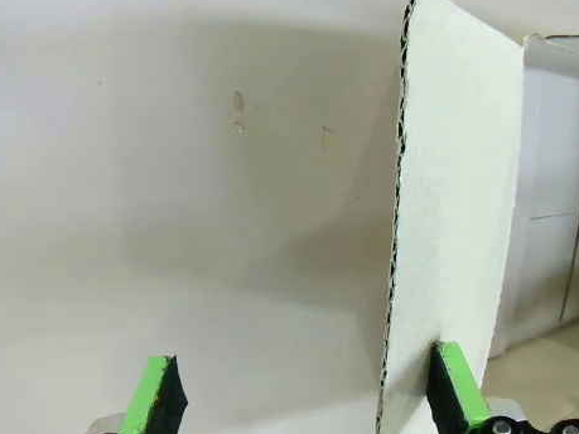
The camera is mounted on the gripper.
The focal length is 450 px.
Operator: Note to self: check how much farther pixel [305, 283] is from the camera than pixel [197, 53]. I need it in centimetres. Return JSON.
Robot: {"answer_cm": 5.7}
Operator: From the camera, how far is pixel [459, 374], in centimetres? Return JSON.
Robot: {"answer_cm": 11.9}
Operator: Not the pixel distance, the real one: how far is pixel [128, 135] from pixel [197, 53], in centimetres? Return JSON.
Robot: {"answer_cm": 5.6}
